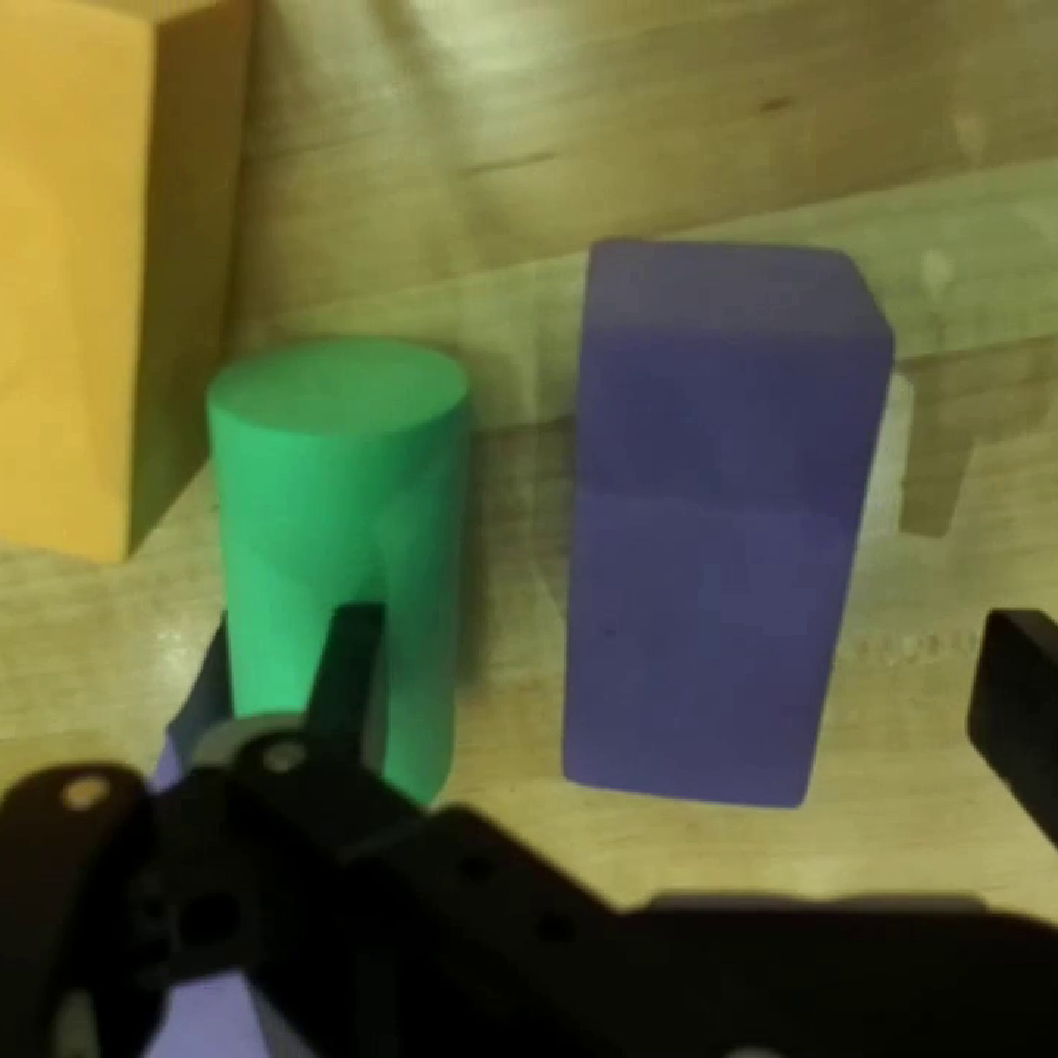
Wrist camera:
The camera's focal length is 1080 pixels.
> Pulling the purple block near (738, 335) to centre it in the picture: is the trailing edge its left or right side?
[A] left
[B] right
B
> If the robot pushed the green cylinder near (340, 416) sideways toward the orange block near (46, 112), would it push to the left or right, as seen by the camera?
[A] right
[B] left
B
> Suppose the orange block near (46, 112) stays put and the green cylinder near (340, 416) is blown toward it. Would the green cylinder near (340, 416) drift to the right in the photo?
[A] no
[B] yes
A
> If this picture were projected onto a screen, which side would the purple block near (738, 335) be on for the audience in front: right or left?
[A] left
[B] right
B
> If y increases upward from the bottom of the image, is the y of the orange block near (46, 112) minus the y of the purple block near (738, 335) positive or negative?
[A] positive
[B] negative
A
